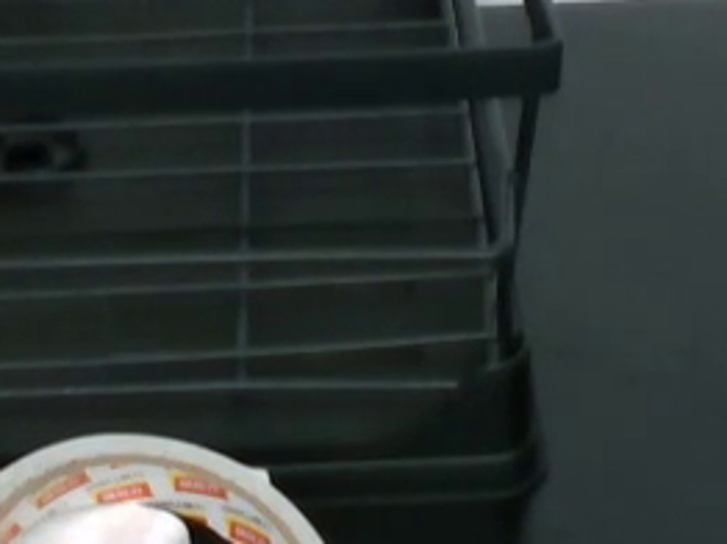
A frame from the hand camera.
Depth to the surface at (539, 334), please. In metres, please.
It's 0.489 metres away.
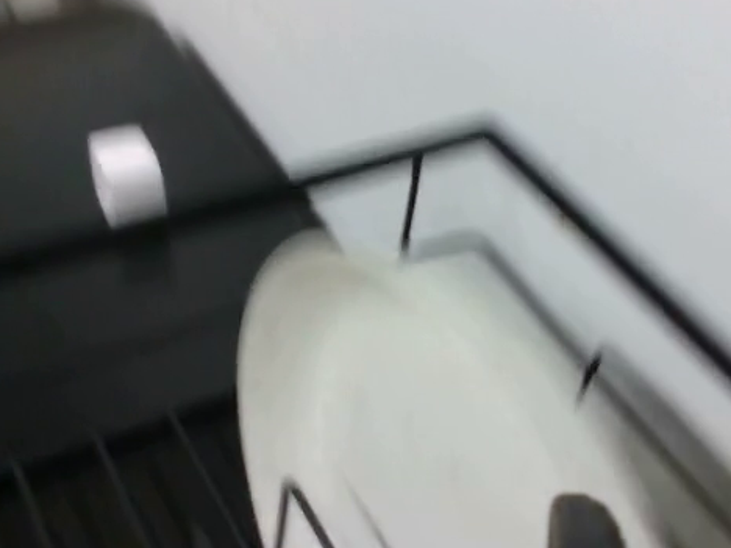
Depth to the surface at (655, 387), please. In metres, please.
It's 0.369 metres away.
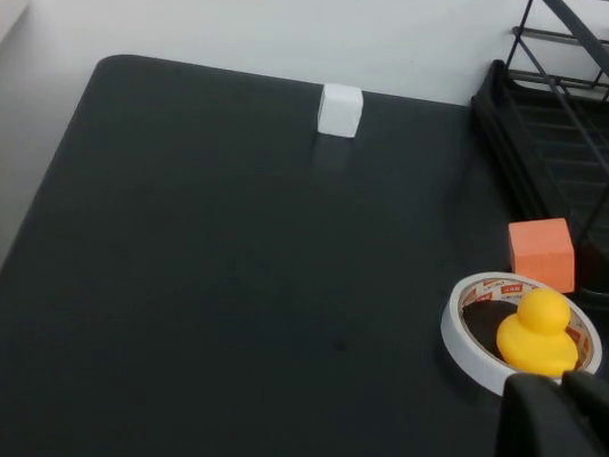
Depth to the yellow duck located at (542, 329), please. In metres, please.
It's 0.437 metres away.
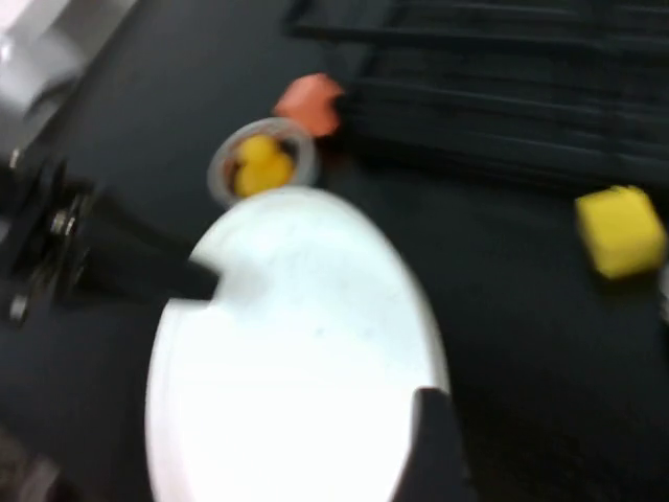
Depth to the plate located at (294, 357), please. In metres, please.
It's 0.295 metres away.
